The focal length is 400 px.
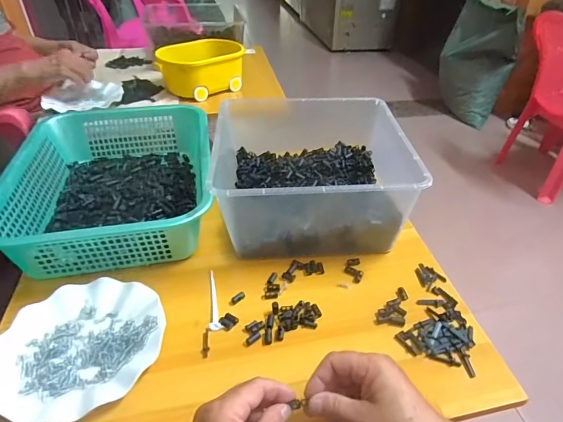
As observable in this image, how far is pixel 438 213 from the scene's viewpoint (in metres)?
1.87

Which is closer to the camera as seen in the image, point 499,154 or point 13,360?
point 13,360

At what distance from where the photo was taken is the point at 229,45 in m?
1.11

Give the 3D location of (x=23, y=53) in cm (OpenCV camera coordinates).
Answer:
(-70.4, -43.2, 115.2)

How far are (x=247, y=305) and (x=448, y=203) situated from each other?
5.044 feet

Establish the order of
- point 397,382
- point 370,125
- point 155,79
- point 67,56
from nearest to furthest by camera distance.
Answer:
point 397,382 < point 370,125 < point 67,56 < point 155,79

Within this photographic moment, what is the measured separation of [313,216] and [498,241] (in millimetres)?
1462

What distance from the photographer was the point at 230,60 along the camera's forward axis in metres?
1.08

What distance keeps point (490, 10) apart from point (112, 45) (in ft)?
5.78

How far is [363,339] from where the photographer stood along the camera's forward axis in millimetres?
499

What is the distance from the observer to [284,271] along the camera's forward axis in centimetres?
58.8

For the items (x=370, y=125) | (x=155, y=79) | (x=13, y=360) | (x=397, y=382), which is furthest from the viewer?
(x=155, y=79)

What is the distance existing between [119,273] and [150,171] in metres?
0.25

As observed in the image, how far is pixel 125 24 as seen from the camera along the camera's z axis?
194.7 cm

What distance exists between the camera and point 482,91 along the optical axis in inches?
77.51

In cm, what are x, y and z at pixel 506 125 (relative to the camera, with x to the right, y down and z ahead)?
(116.5, -44.2, 200.7)

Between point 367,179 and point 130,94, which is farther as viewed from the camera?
point 130,94

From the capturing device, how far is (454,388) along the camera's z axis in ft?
1.46

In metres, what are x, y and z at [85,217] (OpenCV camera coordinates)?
(-0.311, 0.011, 0.665)

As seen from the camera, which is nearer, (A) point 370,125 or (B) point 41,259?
(B) point 41,259

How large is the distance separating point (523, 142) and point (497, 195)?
0.37 m

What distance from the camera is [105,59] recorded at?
1.35 meters

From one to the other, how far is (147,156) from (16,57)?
58.5 cm
